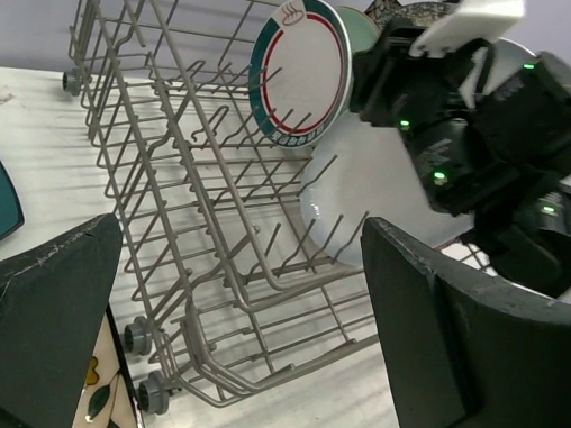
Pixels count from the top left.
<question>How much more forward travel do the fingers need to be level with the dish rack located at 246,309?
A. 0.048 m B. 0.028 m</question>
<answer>B. 0.028 m</answer>
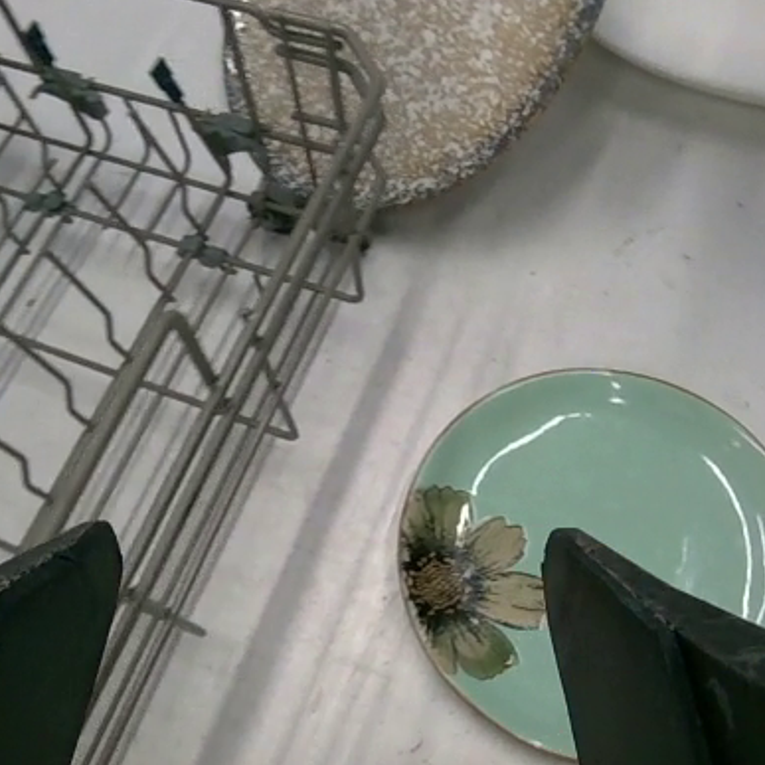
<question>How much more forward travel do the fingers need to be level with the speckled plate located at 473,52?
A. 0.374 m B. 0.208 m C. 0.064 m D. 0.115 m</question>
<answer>A. 0.374 m</answer>
